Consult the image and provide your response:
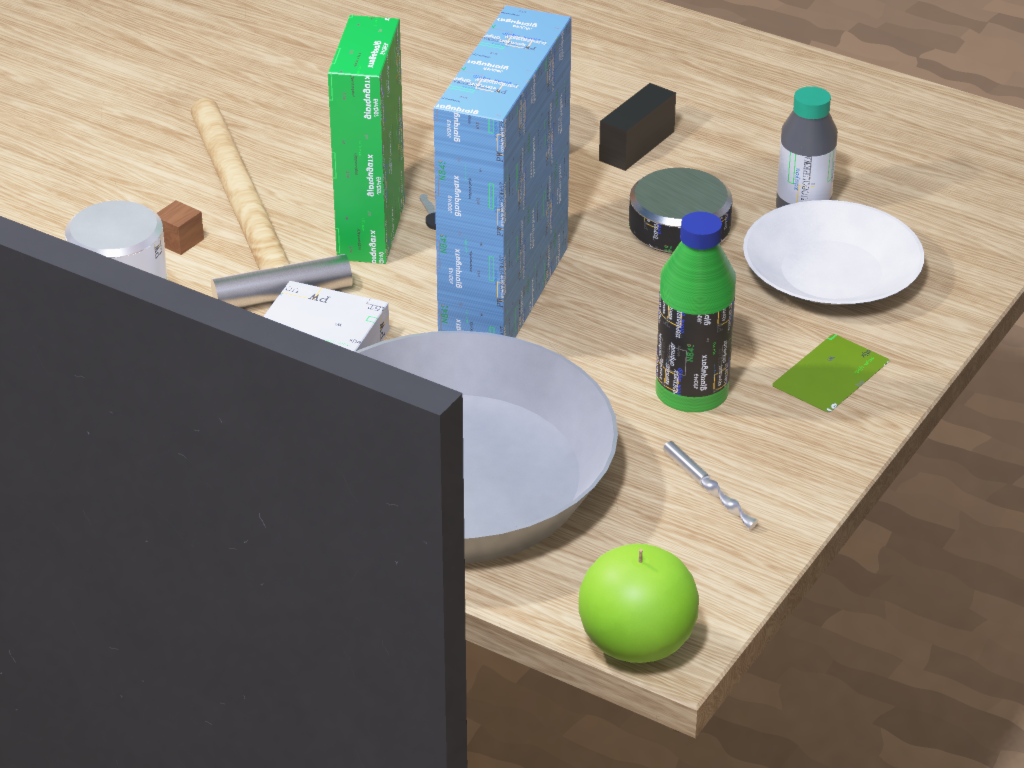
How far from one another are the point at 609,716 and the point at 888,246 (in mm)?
710

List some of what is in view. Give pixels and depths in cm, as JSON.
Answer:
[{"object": "can", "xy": [672, 201], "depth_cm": 214.3}, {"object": "box", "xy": [503, 173], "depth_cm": 192.6}]

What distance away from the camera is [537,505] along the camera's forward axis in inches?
74.36

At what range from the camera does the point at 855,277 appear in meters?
2.11

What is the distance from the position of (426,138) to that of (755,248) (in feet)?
1.10

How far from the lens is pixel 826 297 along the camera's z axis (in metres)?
2.09

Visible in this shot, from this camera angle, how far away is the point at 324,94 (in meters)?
2.34

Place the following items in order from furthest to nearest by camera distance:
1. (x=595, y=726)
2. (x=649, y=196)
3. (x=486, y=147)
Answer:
(x=595, y=726) → (x=649, y=196) → (x=486, y=147)

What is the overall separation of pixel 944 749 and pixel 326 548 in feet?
4.64

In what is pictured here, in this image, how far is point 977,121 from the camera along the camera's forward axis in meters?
2.31

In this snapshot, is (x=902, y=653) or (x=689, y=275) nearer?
(x=689, y=275)

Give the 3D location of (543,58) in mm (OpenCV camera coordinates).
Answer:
(24, -246, 1966)

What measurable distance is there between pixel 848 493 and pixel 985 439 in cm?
112.7

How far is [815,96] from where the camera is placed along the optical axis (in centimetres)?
213.4

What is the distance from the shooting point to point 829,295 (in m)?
2.09

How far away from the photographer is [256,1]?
2.47m

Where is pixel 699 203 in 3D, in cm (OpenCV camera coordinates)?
(15.4, -14.8, 214.1)

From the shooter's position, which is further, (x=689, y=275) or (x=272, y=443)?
(x=689, y=275)
